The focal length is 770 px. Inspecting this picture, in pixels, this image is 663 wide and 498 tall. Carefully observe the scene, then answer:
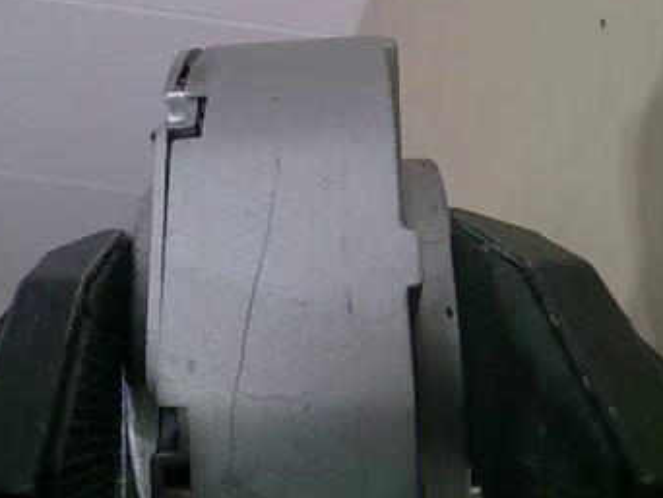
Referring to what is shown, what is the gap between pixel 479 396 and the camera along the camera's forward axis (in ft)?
0.28

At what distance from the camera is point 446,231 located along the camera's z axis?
0.297ft

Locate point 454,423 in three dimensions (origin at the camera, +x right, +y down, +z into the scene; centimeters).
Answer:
(1.3, 1.8, 8.5)

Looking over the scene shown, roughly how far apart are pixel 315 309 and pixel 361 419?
12mm

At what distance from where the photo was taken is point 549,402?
0.238 ft

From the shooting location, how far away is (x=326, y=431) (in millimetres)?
78

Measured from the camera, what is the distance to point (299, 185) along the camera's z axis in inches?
3.30

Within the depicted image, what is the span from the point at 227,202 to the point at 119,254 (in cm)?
1.4

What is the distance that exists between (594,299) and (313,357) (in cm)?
2.7

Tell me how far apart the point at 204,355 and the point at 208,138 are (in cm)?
2.4

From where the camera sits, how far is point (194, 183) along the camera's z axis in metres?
0.08

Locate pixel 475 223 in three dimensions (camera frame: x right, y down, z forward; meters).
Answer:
(0.016, -0.003, 0.091)

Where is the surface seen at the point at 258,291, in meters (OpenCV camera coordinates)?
(-0.008, 0.004, 0.081)

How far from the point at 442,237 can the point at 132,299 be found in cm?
3.6

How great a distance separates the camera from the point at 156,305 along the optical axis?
3.16 inches

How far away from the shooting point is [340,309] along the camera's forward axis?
0.08m

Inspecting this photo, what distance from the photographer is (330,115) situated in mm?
87

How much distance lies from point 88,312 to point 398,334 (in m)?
0.03
